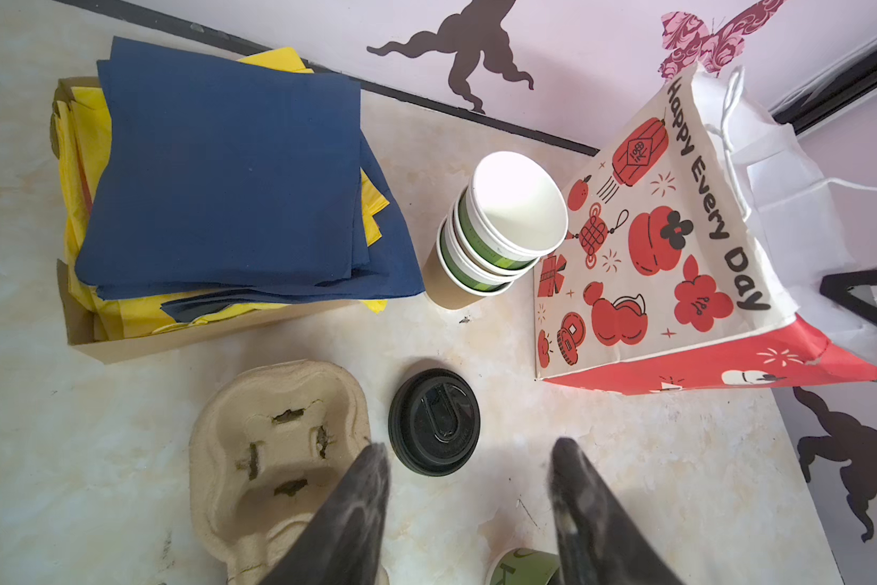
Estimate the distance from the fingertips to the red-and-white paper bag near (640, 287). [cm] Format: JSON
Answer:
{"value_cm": 25.2}
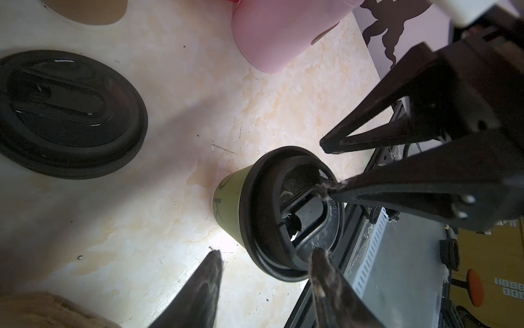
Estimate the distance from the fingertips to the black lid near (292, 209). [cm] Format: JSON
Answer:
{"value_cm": 3.6}
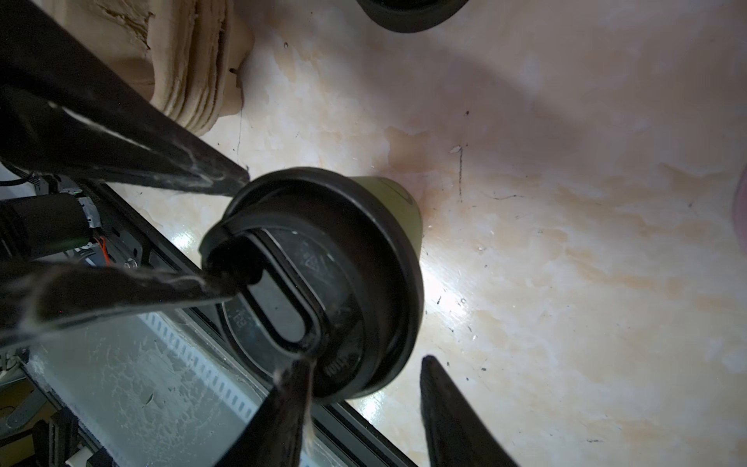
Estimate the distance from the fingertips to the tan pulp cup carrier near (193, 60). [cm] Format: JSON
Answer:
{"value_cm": 17.3}
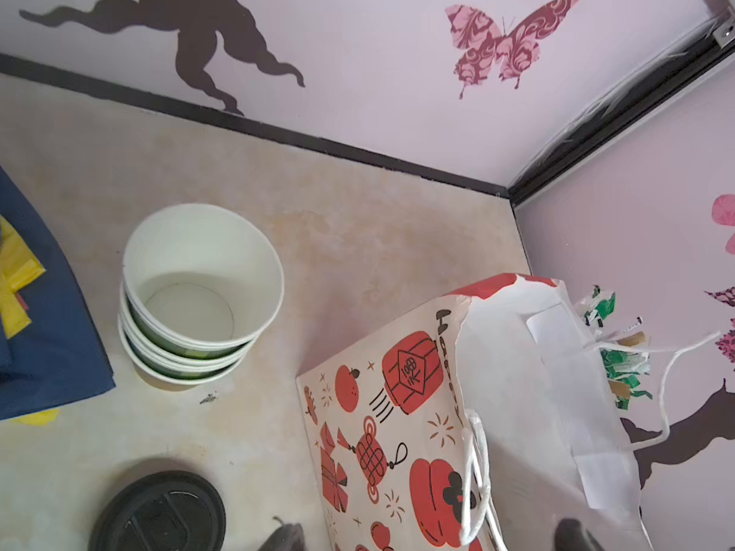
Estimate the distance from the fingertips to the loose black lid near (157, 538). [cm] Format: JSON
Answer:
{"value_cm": 30.7}
